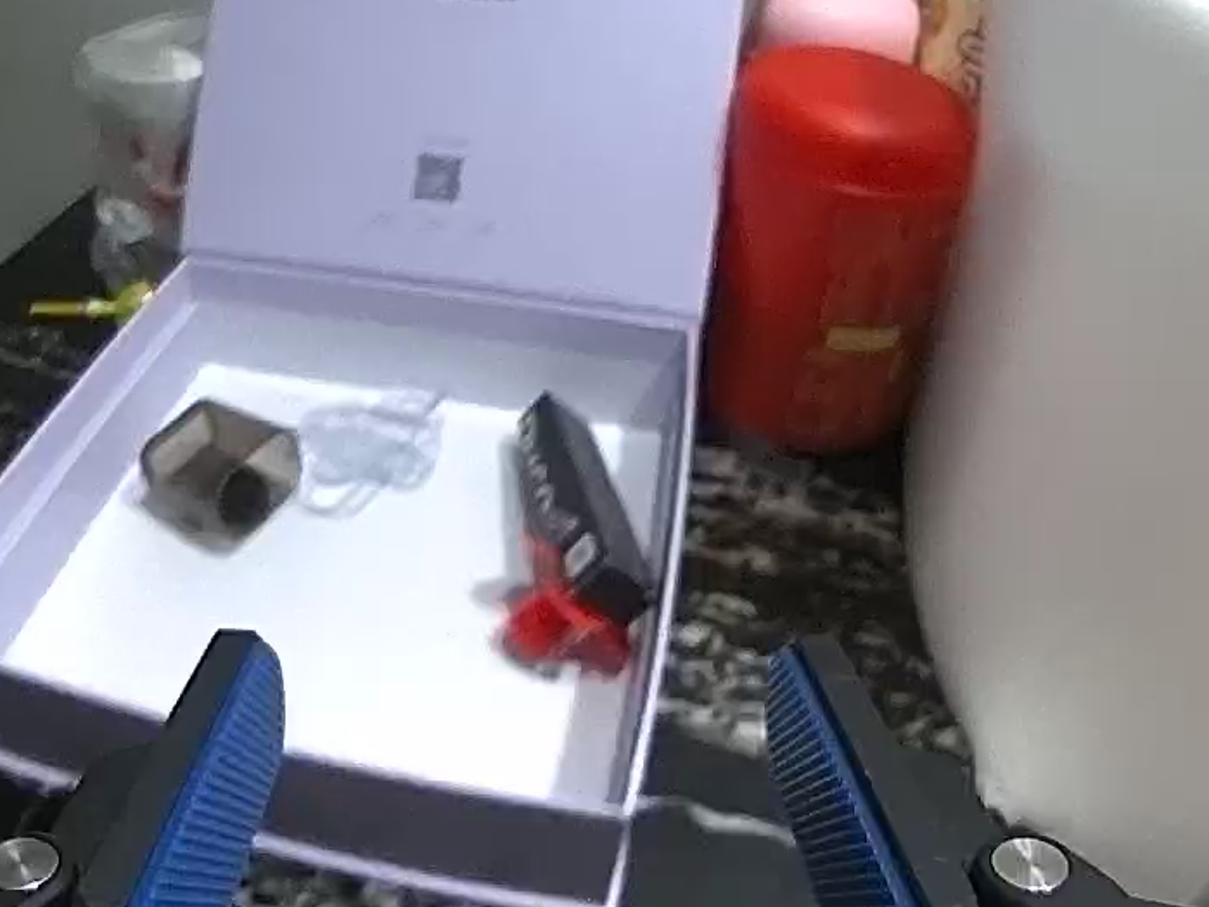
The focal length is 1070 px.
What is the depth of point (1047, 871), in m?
0.074
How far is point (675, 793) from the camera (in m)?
0.314
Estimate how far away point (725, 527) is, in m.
0.413
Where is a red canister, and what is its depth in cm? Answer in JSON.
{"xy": [850, 153], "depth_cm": 36.7}
